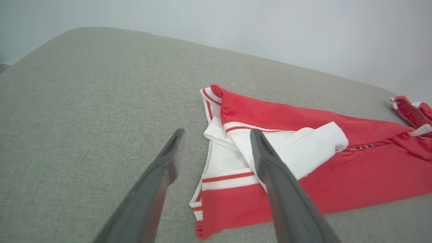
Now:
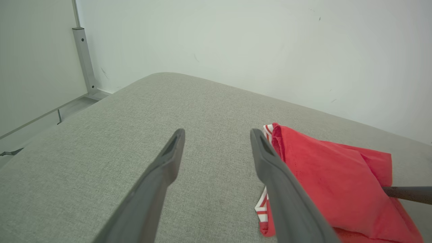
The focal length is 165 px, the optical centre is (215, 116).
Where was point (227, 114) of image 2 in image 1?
[182, 81]
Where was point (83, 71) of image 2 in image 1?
out of view
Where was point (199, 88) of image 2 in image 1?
[137, 48]
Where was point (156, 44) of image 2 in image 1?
out of view
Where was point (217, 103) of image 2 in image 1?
[166, 66]
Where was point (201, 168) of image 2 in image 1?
hidden
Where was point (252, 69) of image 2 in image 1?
[205, 16]
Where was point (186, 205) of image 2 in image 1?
hidden
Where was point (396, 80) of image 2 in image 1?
[351, 23]
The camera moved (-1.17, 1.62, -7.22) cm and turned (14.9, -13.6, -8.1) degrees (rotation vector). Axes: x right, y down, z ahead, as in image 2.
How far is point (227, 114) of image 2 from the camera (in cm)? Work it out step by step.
Match in image 1: (182, 81)
Lens distortion: small
With the camera's turn undone = (182, 81) rotated by (-14.9, 13.6, 8.1) degrees = (224, 123)
Shift in y = 123 - 114 = 9 px, too small to triangulate
Depth by eye ≈ 33.7 cm
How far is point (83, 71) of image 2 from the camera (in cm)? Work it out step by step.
Match in image 1: out of view, so can't triangulate
Depth by eye ≈ 70.8 cm
